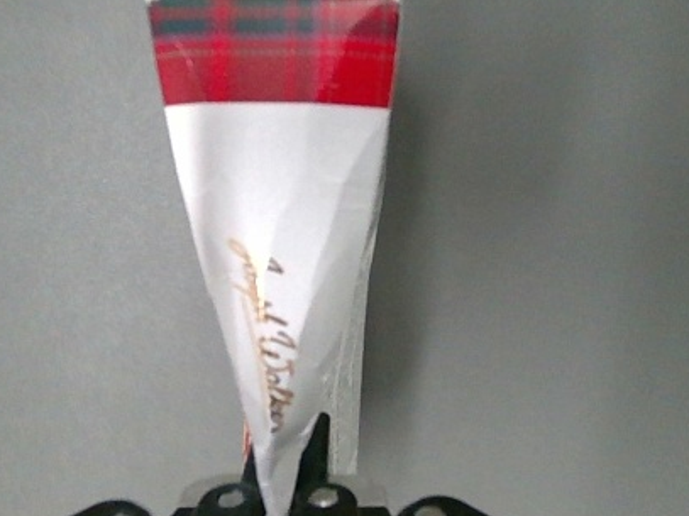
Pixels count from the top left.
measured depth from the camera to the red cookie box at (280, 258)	120 mm.
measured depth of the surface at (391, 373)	354 mm.
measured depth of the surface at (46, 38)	299 mm.
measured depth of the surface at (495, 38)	318 mm.
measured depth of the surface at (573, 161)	335 mm.
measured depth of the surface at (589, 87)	327 mm.
